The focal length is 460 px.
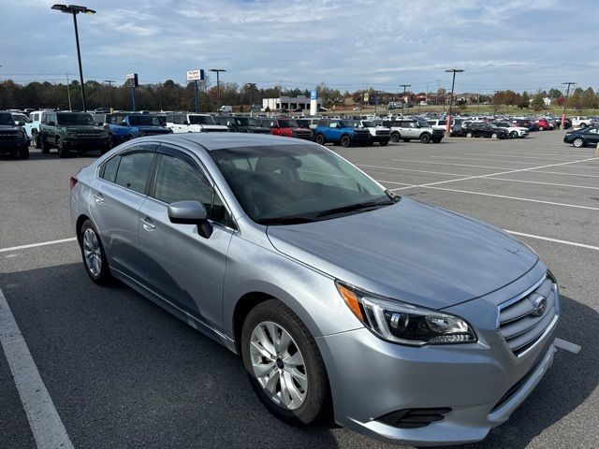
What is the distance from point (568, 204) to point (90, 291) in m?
9.64

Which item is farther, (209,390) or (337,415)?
(209,390)

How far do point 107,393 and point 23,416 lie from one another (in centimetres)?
47

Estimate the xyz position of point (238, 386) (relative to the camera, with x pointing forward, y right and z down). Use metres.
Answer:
(3.12, -0.41, 1.10)

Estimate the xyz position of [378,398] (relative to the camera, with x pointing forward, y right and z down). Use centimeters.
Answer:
(221, 38, 84)

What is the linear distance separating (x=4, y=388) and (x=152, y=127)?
2107 centimetres

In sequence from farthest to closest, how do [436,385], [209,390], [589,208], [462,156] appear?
[462,156]
[589,208]
[209,390]
[436,385]

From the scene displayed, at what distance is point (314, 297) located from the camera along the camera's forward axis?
2.38m

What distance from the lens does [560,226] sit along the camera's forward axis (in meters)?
7.80

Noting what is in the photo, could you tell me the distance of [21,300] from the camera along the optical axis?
4.48m

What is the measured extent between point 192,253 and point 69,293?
2184 mm

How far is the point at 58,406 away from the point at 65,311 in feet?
5.08

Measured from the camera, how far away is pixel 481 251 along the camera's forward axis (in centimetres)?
289

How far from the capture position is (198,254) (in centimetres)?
317

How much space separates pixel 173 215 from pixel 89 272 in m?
2.53

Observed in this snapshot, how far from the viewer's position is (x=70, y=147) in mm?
19062

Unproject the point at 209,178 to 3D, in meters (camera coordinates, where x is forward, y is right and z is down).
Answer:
(3.31, -0.65, -0.33)

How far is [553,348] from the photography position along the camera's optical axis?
2893mm

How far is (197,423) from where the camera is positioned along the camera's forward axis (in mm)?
2742

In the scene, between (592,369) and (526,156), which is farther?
(526,156)

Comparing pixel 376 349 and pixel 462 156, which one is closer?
pixel 376 349

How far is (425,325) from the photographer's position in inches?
87.4

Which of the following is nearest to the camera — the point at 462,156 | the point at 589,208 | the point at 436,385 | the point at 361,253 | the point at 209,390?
the point at 436,385
